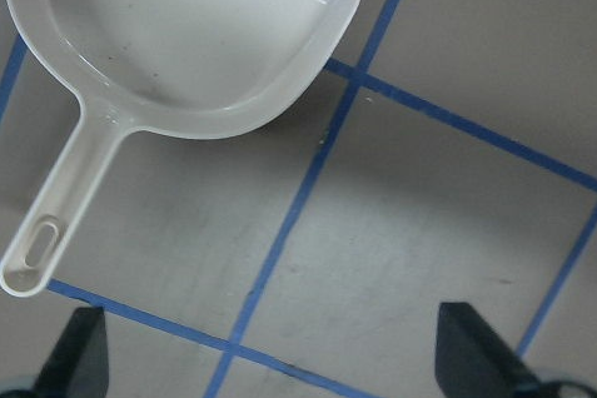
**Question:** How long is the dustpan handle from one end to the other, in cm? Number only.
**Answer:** 12.8

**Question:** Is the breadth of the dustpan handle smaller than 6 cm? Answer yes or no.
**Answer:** Yes

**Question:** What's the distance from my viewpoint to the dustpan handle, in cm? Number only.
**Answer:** 38.2

